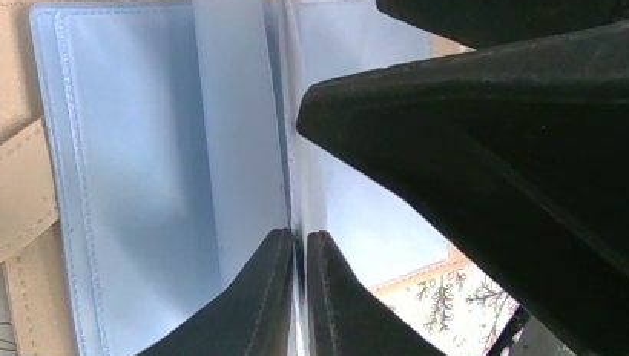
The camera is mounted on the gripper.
Camera-to-point at (x=125, y=226) range? Tell me briefly.
The scene depth at the point at (x=125, y=226) is 16.9 cm.
Is the card holder at (x=131, y=151) or is the point at (x=451, y=95) the farther one from the camera? Use a full sentence.
Looking at the card holder at (x=131, y=151) and the point at (x=451, y=95), the one further back is the card holder at (x=131, y=151).
quick q: the point at (x=591, y=272) farther from cam than the point at (x=359, y=221)?
No
What margin of depth does the point at (x=250, y=149) have over the point at (x=476, y=223)? Use a full sentence.
Relative to the camera, the point at (x=250, y=149) is deeper than the point at (x=476, y=223) by 3.3 cm.
If you measured straight from the point at (x=250, y=149) to the card holder at (x=131, y=151) with a ruler, what would you get? Use a full sentence.
The distance separating the point at (x=250, y=149) and the card holder at (x=131, y=151) is roughly 3.1 cm.
How far is the point at (x=461, y=264) from me, looking through this camera? Use a full sentence.
From where the picture was taken, the point at (x=461, y=264) is about 25.6 cm away.
